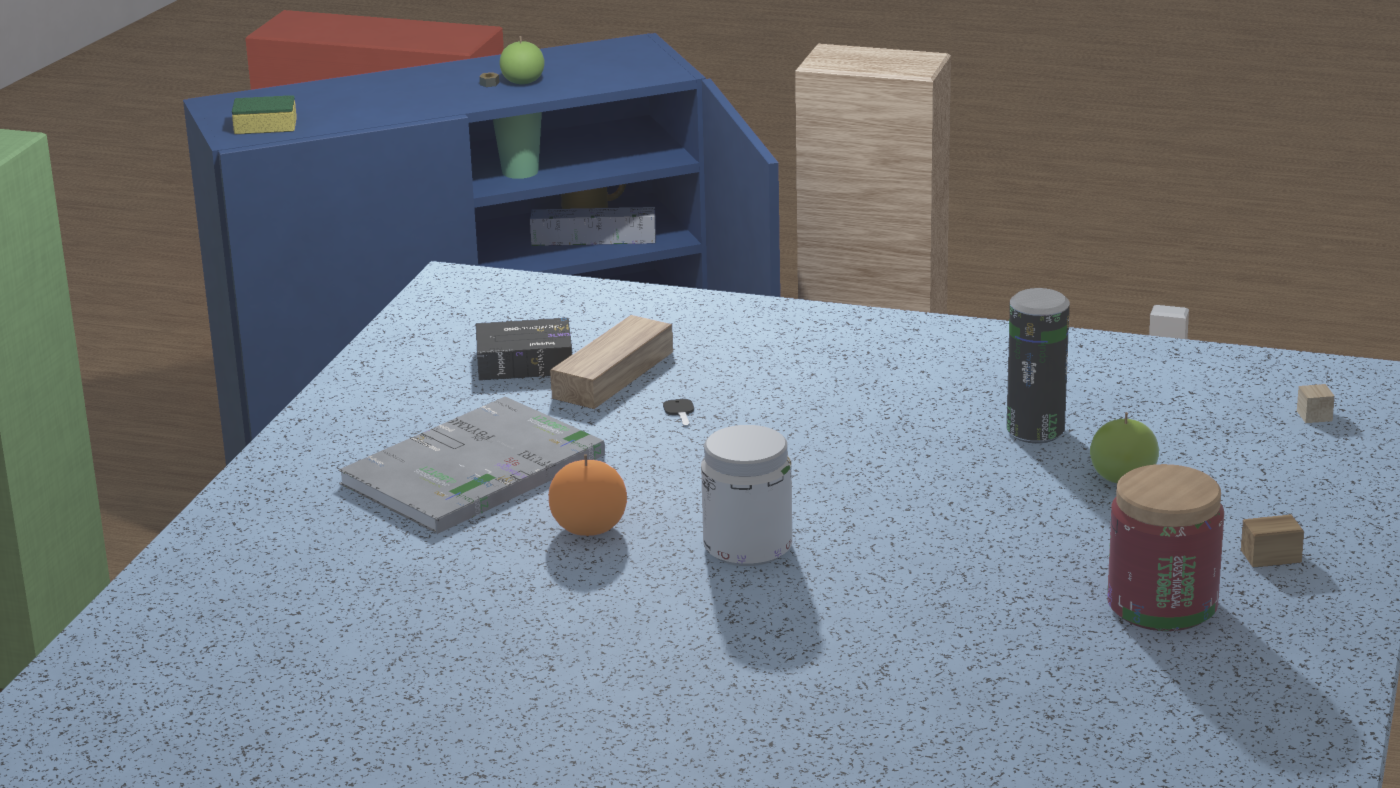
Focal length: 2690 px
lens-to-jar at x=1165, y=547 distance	2.10 metres
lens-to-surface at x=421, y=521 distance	2.33 metres
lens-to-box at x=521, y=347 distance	2.58 metres
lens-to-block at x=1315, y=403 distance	2.45 metres
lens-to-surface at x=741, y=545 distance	2.24 metres
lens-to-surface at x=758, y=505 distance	2.22 metres
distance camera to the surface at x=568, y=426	2.46 metres
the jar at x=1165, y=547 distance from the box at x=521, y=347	0.74 metres
